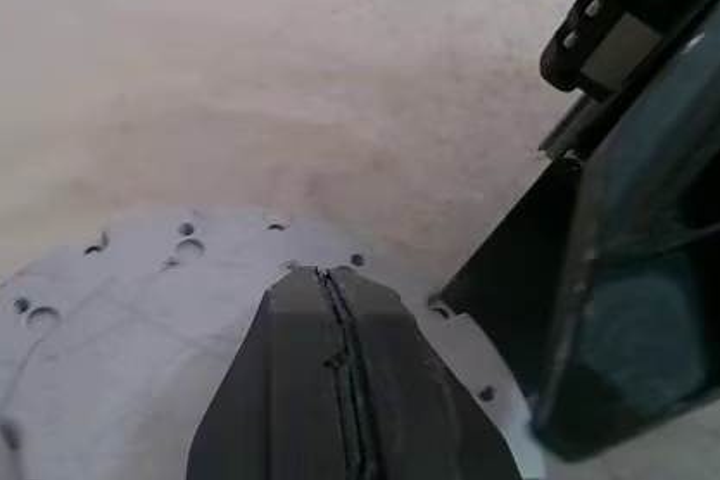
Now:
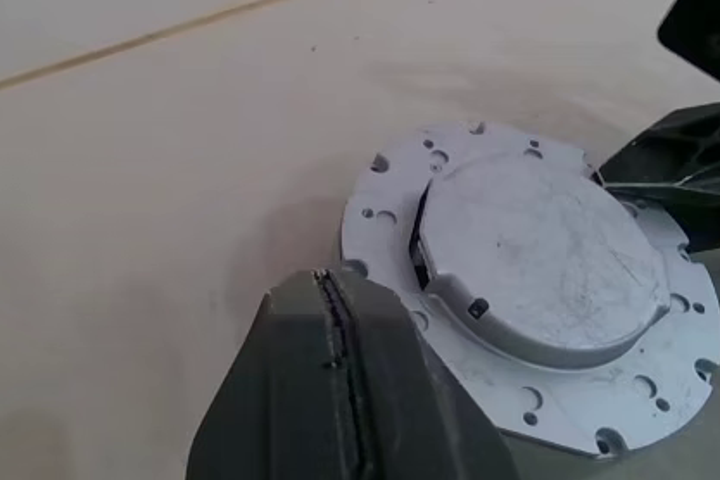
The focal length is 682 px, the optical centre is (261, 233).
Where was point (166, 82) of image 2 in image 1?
out of view
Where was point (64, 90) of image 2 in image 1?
out of view
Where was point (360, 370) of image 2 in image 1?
on the gripper
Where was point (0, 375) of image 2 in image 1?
out of view
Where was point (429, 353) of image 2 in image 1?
on the gripper
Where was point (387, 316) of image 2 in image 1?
on the gripper
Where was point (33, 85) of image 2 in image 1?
out of view
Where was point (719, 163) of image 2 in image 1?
moved
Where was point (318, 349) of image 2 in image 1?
on the gripper
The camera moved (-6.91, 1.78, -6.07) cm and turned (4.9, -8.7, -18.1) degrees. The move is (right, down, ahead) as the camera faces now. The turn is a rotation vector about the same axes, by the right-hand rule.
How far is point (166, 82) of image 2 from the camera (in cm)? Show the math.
Same point in image 1: out of view, so can't triangulate
Estimated depth ≈ 22.9 cm
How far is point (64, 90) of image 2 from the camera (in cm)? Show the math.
Same point in image 1: out of view, so can't triangulate
Estimated depth ≈ 21.5 cm
